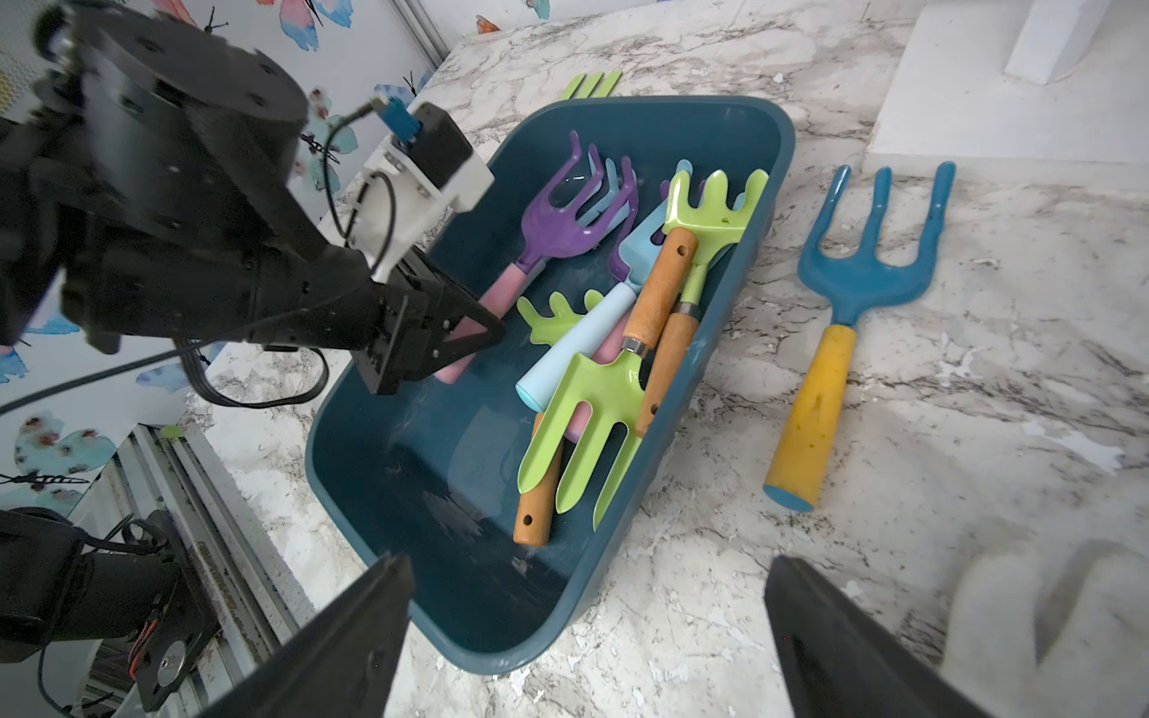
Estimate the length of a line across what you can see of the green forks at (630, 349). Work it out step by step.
Real size: about 18.3 cm
Edge pixels: (555, 502), (688, 232)
Size in the image = sqrt((688 - 555)^2 + (502 - 232)^2) = 301 px
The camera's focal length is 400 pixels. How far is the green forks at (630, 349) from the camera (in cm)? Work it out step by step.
Depth = focal length * real size / size in the image = 400 * 18.3 / 301 = 24.3 cm
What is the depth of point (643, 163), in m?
0.345
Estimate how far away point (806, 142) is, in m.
0.320
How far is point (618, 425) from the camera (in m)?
0.277
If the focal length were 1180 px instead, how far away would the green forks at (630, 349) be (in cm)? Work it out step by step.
Depth = focal length * real size / size in the image = 1180 * 18.3 / 301 = 71.7 cm
